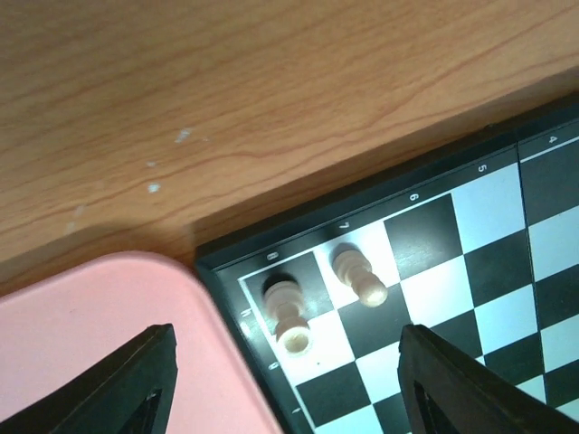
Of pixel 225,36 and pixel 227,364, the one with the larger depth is pixel 227,364.
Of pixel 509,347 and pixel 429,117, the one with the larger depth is pixel 509,347.
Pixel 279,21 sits 132 mm from the camera.
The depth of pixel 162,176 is 143 mm.
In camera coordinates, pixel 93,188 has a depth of 140 mm.
